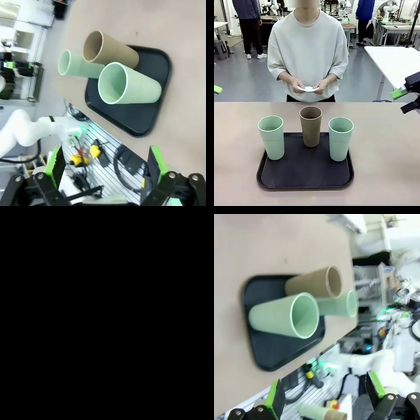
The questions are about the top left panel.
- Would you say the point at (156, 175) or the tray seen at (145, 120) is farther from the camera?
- The tray seen at (145, 120) is further away.
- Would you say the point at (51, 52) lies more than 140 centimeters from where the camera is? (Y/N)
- Y
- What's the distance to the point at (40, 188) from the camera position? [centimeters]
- About 8.0 centimeters from the camera.
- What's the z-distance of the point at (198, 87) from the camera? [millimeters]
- 324 millimeters, roughly.
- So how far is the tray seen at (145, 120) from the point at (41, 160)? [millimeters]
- Straight line: 3489 millimeters.
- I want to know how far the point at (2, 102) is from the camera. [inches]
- Approximately 133.8 inches.
